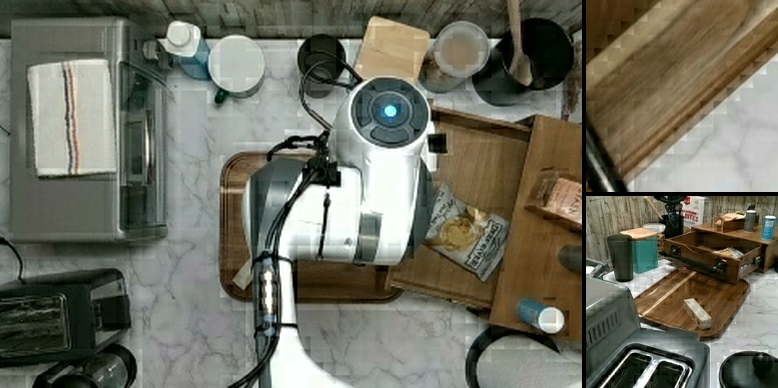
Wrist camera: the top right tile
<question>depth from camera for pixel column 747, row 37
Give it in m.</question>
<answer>0.408 meters</answer>
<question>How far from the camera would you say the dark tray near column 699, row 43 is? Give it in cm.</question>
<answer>40.3 centimeters</answer>
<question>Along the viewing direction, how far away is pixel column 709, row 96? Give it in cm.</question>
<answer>40.3 centimeters</answer>
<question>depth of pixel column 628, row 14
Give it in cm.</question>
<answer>39.7 centimeters</answer>
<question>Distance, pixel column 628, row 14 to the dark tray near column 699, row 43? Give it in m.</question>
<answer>0.060 meters</answer>
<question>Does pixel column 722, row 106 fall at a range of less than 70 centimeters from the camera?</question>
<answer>yes</answer>
